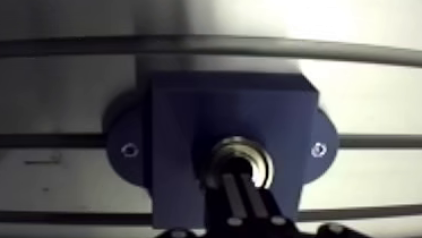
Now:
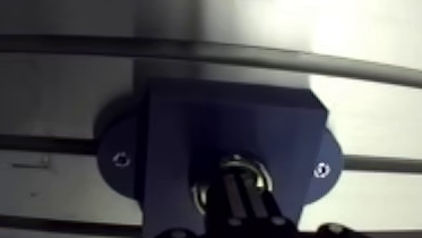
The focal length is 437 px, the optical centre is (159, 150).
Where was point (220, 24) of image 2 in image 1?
[206, 18]
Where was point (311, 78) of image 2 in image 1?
[301, 63]
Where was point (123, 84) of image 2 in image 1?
[127, 79]
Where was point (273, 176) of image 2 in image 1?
[273, 157]
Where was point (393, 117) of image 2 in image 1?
[383, 95]
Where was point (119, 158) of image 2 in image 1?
[127, 149]
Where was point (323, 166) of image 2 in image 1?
[319, 145]
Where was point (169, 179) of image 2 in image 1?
[172, 165]
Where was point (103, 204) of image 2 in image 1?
[114, 194]
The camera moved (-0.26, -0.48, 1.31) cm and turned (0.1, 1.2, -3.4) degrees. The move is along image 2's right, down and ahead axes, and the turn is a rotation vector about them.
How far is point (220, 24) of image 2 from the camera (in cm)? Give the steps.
Same point in image 1: (206, 18)
Lens distortion: too large to triangulate
Estimated depth: about 17.8 cm
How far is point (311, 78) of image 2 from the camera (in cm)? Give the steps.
Same point in image 1: (301, 63)
Lens distortion: too large to triangulate
Estimated depth: about 19.0 cm
